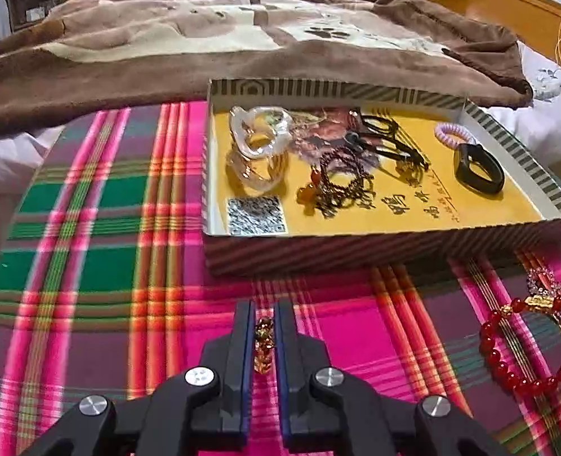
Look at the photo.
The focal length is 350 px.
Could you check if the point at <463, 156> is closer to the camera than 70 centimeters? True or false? true
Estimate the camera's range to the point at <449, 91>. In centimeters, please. It's 67.5 centimeters away.
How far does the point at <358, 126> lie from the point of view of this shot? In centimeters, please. I'd say 34.8 centimeters.
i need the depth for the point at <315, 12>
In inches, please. That's 46.2 inches.
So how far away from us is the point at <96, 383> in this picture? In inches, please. Close to 5.7 inches.
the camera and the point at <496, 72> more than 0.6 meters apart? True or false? true
